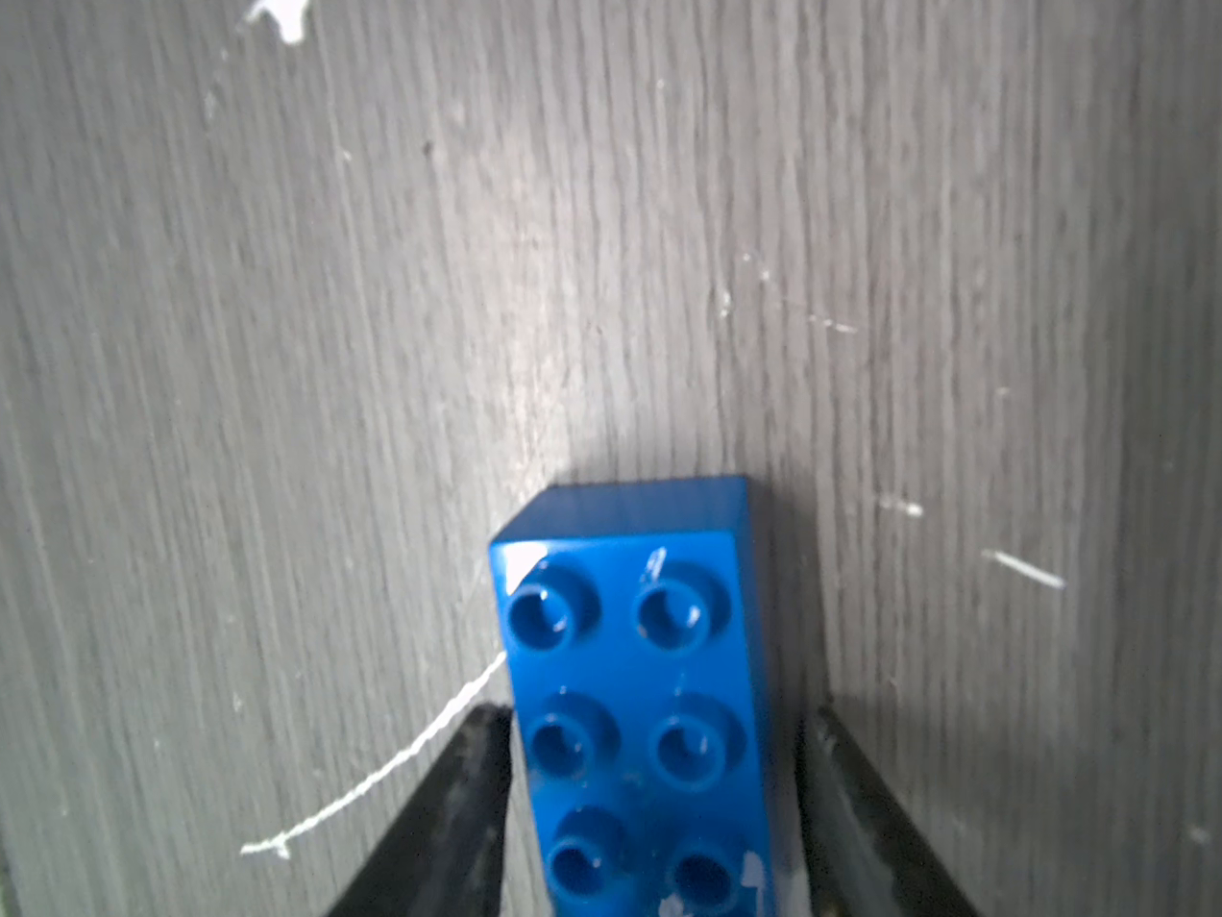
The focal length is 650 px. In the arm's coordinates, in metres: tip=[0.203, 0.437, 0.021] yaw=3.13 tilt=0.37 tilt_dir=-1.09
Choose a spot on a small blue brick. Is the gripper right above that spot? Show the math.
Small blue brick: at (625, 579)
Going straight down, the gripper lands at: (687, 737)
Offset right in the image ≈ -0.004 m
Offset up in the image ≈ 0.030 m
Image right, in the arm's axes = (cos(yaw), sin(yaw)) = (cos(3.13), sin(3.13)) = (-1.000, 0.012)
Image up, in the arm's axes = (-sin(yaw), cos(yaw)) = (-0.012, -1.000)
Move = offset right * image right + offset up * image up = -0.004 * (-1.000, 0.012) + 0.030 * (-0.012, -1.000) = (0.004, -0.030) m
Goal = tip + move = (0.203, 0.437) + (0.004, -0.030) = (0.207, 0.407) m
Distance to move = sqrt(0.004^2 + (-0.030)^2) = 0.030 m
Lined up (within 0.02 m)? 0.030 >= 0.02, so no
